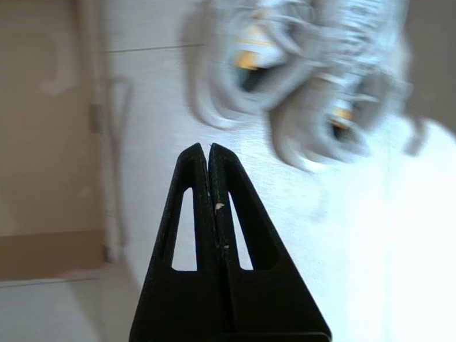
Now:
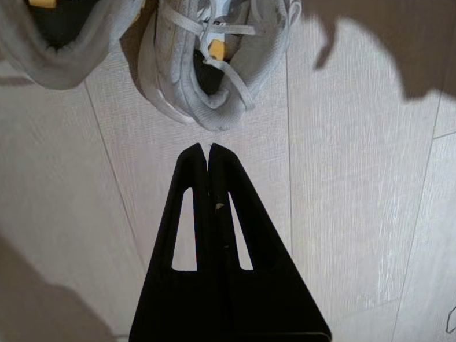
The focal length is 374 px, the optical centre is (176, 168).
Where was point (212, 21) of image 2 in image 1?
[344, 93]
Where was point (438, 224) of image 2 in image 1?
out of view
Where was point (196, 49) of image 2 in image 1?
[332, 109]
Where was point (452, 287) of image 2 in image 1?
out of view
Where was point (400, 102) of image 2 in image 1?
out of view
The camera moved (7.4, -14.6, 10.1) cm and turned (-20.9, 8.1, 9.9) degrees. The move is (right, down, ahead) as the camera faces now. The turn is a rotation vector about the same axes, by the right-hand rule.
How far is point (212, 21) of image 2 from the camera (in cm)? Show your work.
Match in image 1: (344, 93)
Lens distortion: small
With the camera's turn undone = (344, 93) rotated by (20.9, -8.1, -9.9) degrees = (276, -87)
Shift in y = -87 - 21 = -108 px
Pixels from centre = -87 - 168 = -255 px
Depth = (focal length * move down - pixels from centre * move ahead) / shift = (374 * (-14.6) - (-255) * 10.1) / (-108) = (-5460.4 - (-2575.5)) / (-108) = -2884.9 / (-108) = 26.7 cm
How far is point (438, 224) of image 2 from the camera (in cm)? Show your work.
Match in image 1: out of view, so can't triangulate
Depth by eye ~ 57.0 cm
